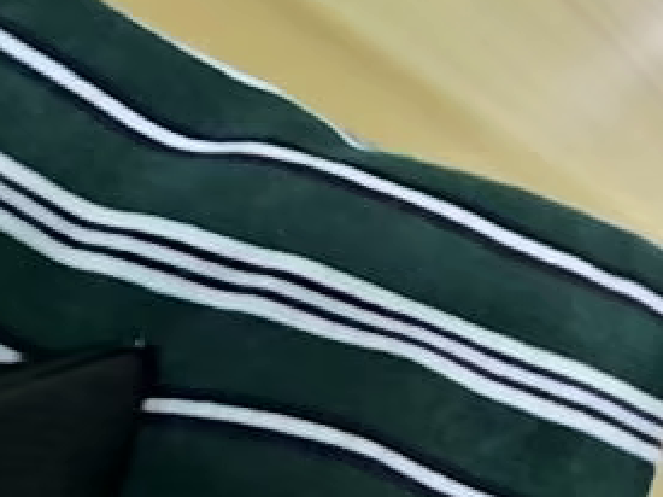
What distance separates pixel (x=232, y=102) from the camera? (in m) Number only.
0.137
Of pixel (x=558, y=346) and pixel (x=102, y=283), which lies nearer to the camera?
pixel (x=102, y=283)
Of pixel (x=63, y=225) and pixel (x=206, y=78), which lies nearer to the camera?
pixel (x=63, y=225)
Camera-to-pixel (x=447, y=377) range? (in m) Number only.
0.125
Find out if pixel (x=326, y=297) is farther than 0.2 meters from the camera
no
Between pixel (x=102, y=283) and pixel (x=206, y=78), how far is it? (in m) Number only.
0.049
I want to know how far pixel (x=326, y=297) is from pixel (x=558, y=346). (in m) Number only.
0.046
